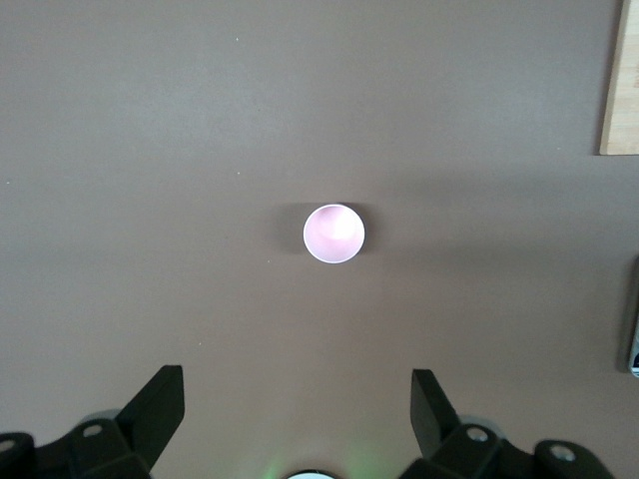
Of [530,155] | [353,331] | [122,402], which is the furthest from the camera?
[122,402]

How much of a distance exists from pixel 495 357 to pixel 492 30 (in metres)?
0.482

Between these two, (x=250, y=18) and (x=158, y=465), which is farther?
(x=158, y=465)

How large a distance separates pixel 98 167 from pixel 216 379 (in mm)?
381

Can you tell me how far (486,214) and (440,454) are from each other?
20.40 inches

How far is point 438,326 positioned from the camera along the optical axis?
2.004ft

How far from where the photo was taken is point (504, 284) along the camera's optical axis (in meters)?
0.590

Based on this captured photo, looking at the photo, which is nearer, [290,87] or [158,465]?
[290,87]

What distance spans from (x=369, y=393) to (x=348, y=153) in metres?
0.393

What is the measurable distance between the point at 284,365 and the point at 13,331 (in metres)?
0.451

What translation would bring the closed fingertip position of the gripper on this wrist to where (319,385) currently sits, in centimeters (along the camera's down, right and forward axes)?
(17.4, 0.4, 47.9)

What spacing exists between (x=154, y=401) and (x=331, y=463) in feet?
2.151

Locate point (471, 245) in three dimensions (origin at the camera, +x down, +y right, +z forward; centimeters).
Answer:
(0.3, 22.2, 57.6)

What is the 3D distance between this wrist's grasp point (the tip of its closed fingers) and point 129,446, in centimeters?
7.2

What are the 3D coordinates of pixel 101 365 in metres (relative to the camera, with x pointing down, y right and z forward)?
(0.206, -0.373, 0.647)

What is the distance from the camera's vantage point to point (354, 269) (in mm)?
591

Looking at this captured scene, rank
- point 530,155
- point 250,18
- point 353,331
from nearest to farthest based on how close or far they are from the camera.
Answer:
point 250,18
point 530,155
point 353,331

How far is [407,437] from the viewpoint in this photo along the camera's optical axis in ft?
2.181

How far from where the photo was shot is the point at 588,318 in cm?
60.0

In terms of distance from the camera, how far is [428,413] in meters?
0.126

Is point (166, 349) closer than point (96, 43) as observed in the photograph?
No

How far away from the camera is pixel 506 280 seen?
589mm

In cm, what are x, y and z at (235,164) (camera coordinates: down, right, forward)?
(-11.5, -12.6, 55.6)

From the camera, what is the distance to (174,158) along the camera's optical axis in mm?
556

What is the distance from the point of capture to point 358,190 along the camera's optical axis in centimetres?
56.1

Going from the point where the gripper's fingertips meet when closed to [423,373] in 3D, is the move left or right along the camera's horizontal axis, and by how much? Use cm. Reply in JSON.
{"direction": "right", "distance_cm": 4.8}

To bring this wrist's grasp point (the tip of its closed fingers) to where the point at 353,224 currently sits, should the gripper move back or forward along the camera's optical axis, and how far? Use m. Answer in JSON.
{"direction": "forward", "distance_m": 0.397}
